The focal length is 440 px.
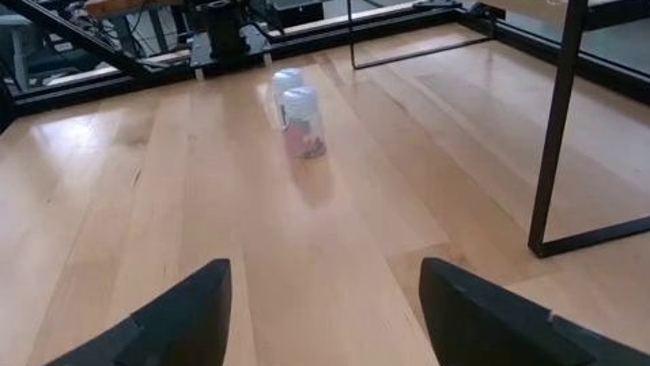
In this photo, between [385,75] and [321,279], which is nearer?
[321,279]

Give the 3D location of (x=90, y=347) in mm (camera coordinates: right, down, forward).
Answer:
(-34, 24, 59)

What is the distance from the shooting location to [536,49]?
0.577m

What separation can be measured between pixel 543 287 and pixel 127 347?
0.256 meters

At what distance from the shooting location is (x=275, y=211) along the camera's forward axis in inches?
14.06

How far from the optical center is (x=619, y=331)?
9.08 inches

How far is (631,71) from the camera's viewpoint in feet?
1.496

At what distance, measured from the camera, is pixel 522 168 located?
368 mm

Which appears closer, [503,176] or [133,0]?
[503,176]

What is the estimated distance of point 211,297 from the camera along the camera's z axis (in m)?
0.080

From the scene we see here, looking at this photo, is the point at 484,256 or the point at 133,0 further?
the point at 133,0

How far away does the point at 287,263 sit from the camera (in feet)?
0.992

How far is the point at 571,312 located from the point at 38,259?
37.9 centimetres

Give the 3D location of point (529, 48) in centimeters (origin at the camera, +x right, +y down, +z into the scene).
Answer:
(26.1, -17.2, 59.1)

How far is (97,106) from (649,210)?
667mm

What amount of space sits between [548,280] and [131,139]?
0.462 meters

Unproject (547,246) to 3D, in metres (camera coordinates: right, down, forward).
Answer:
(0.140, 0.041, 0.287)

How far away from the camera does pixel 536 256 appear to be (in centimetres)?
28.2

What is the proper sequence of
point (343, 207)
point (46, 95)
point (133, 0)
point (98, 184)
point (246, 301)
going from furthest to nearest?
point (133, 0), point (46, 95), point (98, 184), point (343, 207), point (246, 301)

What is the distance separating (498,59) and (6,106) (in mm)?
709

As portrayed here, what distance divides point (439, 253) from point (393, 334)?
2.87 inches

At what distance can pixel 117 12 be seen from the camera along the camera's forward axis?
5.709 feet

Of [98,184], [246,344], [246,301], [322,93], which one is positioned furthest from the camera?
[322,93]
